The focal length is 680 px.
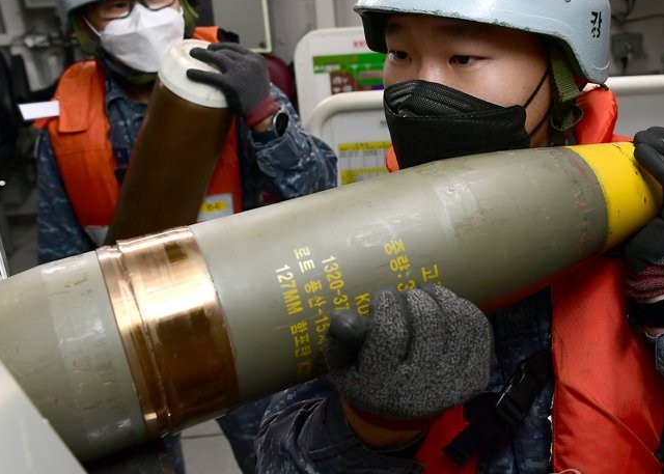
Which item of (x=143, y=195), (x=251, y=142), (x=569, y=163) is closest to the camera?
(x=569, y=163)

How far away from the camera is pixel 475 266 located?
32.5 inches

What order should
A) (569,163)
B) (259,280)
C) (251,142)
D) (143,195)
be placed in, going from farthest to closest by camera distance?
(251,142) > (143,195) > (569,163) > (259,280)

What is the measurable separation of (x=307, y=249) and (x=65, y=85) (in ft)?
5.58

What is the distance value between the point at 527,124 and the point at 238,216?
0.50 m

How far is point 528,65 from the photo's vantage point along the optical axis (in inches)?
40.0

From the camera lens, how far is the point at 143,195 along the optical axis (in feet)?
4.57

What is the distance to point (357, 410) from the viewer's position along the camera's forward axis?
85 cm

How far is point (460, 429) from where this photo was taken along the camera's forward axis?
3.35 feet

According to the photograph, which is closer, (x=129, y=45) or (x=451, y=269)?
(x=451, y=269)

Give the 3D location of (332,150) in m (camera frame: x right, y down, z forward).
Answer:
(0.00, -0.29, 2.29)

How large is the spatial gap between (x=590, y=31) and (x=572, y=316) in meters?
0.45

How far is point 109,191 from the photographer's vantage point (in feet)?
6.77

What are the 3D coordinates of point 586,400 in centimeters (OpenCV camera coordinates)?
(36, 23, 96)

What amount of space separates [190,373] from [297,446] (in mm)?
363

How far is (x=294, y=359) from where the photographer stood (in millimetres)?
766

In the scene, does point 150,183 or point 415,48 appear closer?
point 415,48

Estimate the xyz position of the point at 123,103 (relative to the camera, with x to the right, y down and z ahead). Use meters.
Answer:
(-0.65, -0.42, 2.14)

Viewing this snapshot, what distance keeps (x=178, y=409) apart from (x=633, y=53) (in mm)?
4125

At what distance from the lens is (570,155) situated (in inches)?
36.9

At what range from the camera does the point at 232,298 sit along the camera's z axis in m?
0.73

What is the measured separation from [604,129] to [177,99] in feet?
2.81

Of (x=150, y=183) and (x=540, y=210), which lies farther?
(x=150, y=183)
